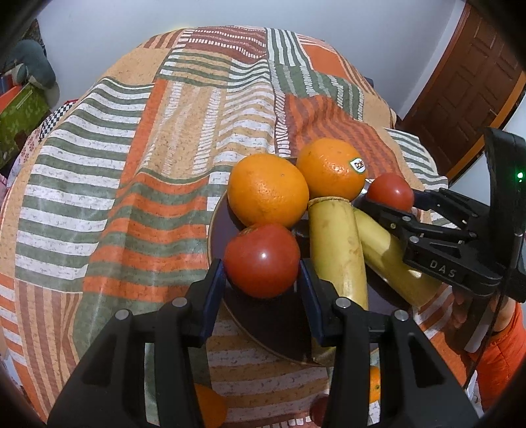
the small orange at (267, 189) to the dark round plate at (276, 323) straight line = 0.089 meters.
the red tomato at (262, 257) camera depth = 0.098 meters.
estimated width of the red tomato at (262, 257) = 0.042 meters.
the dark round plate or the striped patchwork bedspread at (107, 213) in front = The dark round plate.
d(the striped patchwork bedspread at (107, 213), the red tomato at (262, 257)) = 0.160 meters.
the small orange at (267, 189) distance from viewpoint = 0.133 meters.
